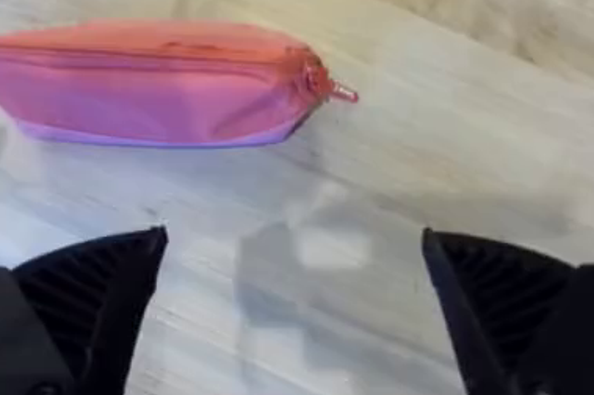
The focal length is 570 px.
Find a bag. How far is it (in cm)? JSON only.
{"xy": [141, 82], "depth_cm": 34.4}
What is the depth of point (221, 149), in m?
0.426
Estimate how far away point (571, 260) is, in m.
0.413
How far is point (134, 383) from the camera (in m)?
0.428
